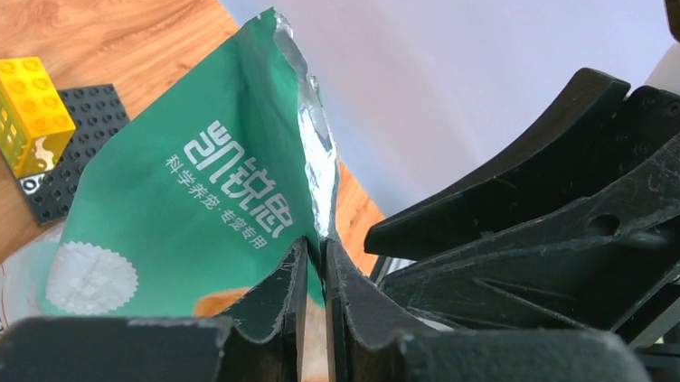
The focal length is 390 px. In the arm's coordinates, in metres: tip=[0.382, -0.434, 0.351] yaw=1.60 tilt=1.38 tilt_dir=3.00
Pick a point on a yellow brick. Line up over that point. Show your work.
Yellow brick: pixel (32, 122)
Spot straight below the gripper: (252, 269)
Offset right in the image ≈ -0.098 m
Offset up in the image ≈ 0.128 m
Image right, in the arm's axes = (cos(yaw), sin(yaw)) = (cos(1.60), sin(1.60)) = (-0.029, 1.000)
Image up, in the arm's axes = (-sin(yaw), cos(yaw)) = (-1.000, -0.029)
Move = offset right * image right + offset up * image up = -0.098 * (-0.029, 1.000) + 0.128 * (-1.000, -0.029) = (-0.125, -0.102) m
New position = tip + move = (0.382, -0.434) + (-0.125, -0.102) = (0.257, -0.536) m
Distance to move = sqrt((-0.125)^2 + (-0.102)^2) = 0.161 m
Already lined up (within 0.02 m)? 0.161 >= 0.02, so no
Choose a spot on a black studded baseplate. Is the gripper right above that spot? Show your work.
Black studded baseplate: pixel (93, 101)
Spot straight below the gripper: (252, 269)
Offset right in the image ≈ -0.055 m
Offset up in the image ≈ 0.229 m
Image right, in the arm's axes = (cos(yaw), sin(yaw)) = (cos(1.60), sin(1.60)) = (-0.029, 1.000)
Image up, in the arm's axes = (-sin(yaw), cos(yaw)) = (-1.000, -0.029)
Move = offset right * image right + offset up * image up = -0.055 * (-0.029, 1.000) + 0.229 * (-1.000, -0.029) = (-0.227, -0.062) m
New position = tip + move = (0.382, -0.434) + (-0.227, -0.062) = (0.155, -0.496) m
Distance to move = sqrt((-0.227)^2 + (-0.062)^2) = 0.235 m
Lined up (within 0.02 m)? 0.235 >= 0.02, so no
